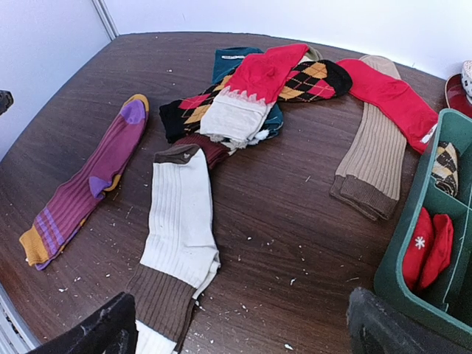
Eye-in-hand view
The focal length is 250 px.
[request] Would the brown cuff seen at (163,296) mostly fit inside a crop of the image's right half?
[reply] No.
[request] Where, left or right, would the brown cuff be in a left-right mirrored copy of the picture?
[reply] Right.
